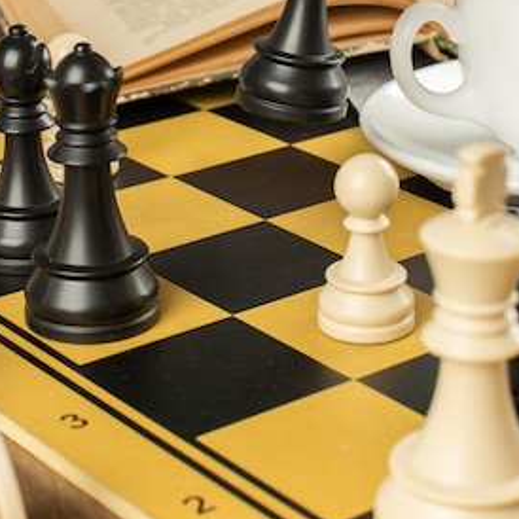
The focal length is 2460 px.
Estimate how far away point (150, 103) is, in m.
0.84
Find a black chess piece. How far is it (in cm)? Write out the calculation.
Location: (89, 220)
Edges: (82, 42), (93, 341)
Size in pixels = sqrt((93 - 82)^2 + (341 - 42)^2) = 299 px
True size ≈ 7.7 cm
Distance = focal length * true size / size in pixels = 2460 * 7.7 / 299 = 63.4 cm
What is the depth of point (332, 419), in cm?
59.1
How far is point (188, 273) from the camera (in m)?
0.68
